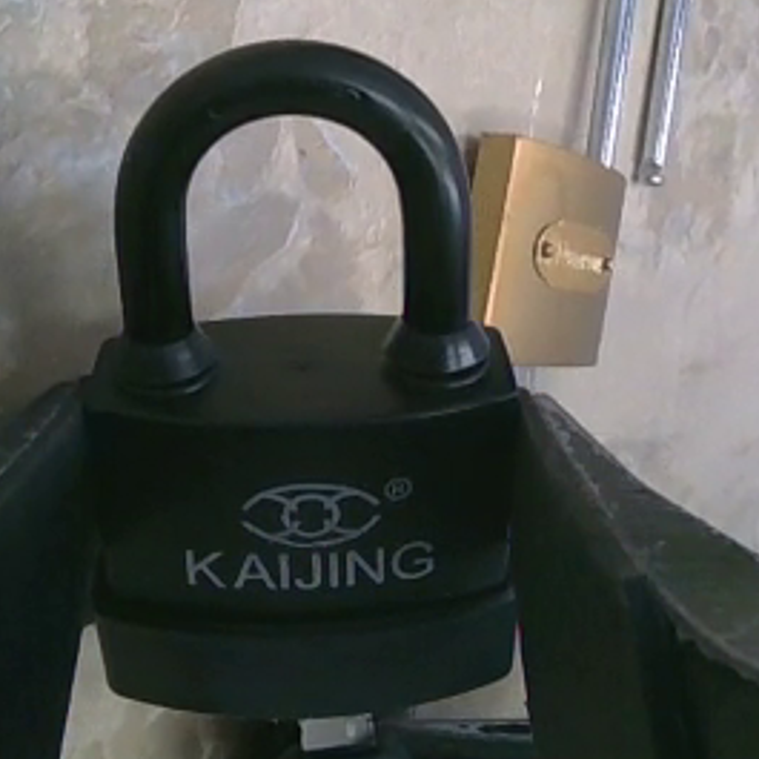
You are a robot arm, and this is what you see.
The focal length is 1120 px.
Input: Suppose a depth sensor read the curved black steel shackle as exactly as far away as the brass padlock at (x=548, y=201), and the reading for the brass padlock at (x=548, y=201) was accurate. Was the reading for the curved black steel shackle too low or too high?
Output: too high
Input: In the camera's view, which way would the curved black steel shackle need to slide to line up with the brass padlock at (x=548, y=201): left or right?
Output: right
Input: Suppose the image is rotated 180 degrees. Which of the black padlock at (x=299, y=471) or the curved black steel shackle would end up nearer the top edge?
Output: the black padlock
Input: Starting at the middle of the photo, does the path to the curved black steel shackle head towards or away from the right border?
Output: away from
Input: In a NumPy image array indexed as img[row, col] with row 0 at the top, is the row index of the black padlock at (x=299, y=471) smaller than that of the curved black steel shackle?
Output: no
